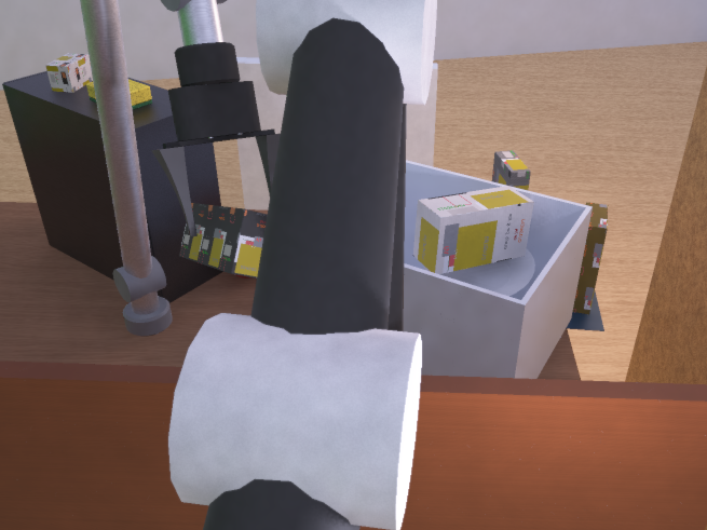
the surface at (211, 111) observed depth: 784mm
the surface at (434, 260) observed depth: 1047mm
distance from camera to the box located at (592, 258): 1155mm
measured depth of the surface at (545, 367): 1104mm
